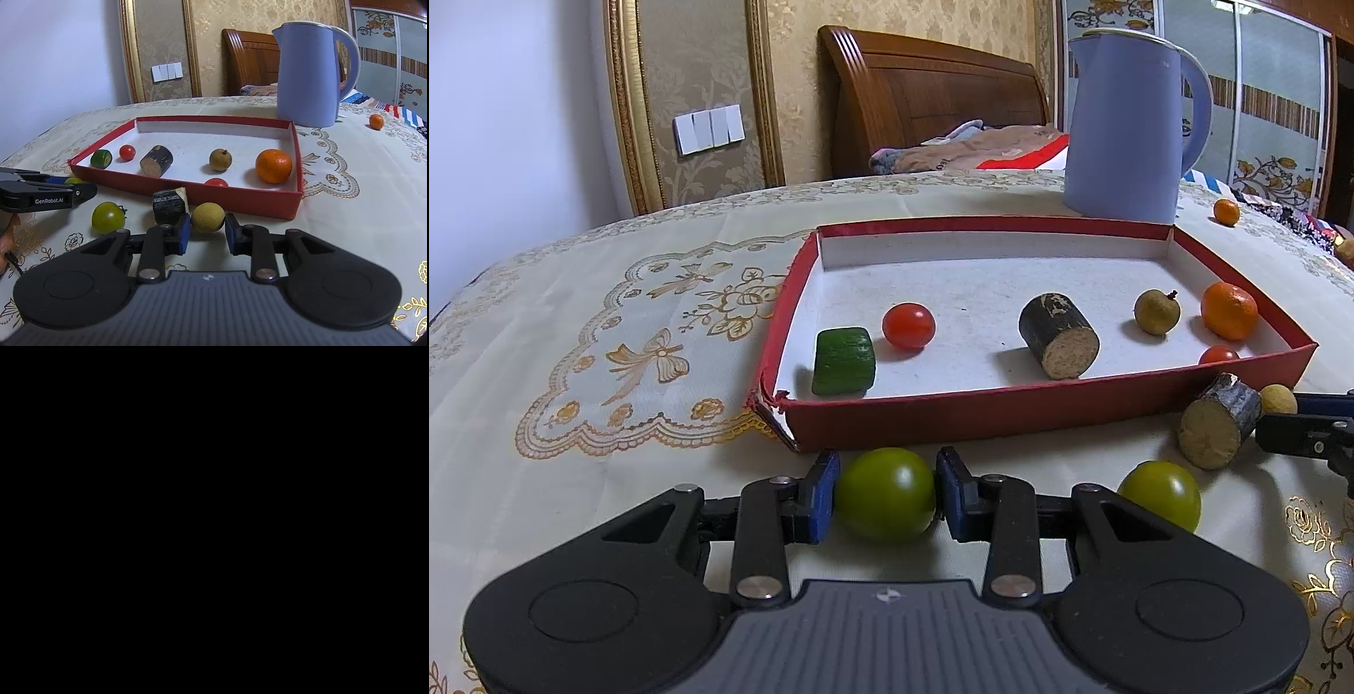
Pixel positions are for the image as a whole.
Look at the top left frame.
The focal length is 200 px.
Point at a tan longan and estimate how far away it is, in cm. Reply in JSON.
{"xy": [207, 217], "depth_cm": 13.9}
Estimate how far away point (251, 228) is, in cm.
9.9
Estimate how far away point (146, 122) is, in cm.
39.7
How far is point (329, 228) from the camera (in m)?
0.157
